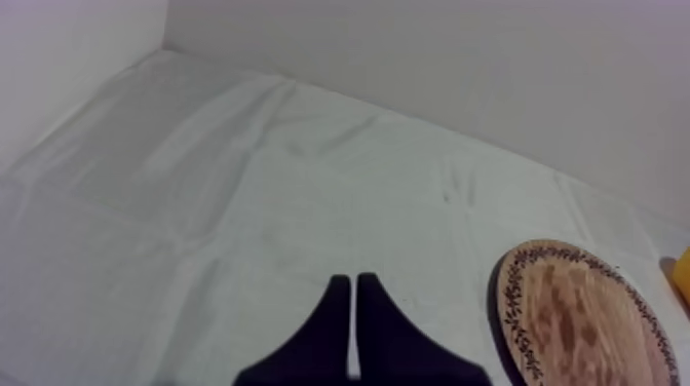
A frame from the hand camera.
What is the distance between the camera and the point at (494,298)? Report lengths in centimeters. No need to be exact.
37 cm or so.

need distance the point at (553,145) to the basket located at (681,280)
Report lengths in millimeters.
That's roughly 347 mm.

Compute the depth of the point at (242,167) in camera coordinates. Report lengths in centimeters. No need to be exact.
Its depth is about 45 cm.

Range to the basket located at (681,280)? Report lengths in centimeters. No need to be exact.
The camera is 48 cm from the basket located at (681,280).

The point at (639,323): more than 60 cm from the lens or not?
nope

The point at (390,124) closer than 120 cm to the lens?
yep

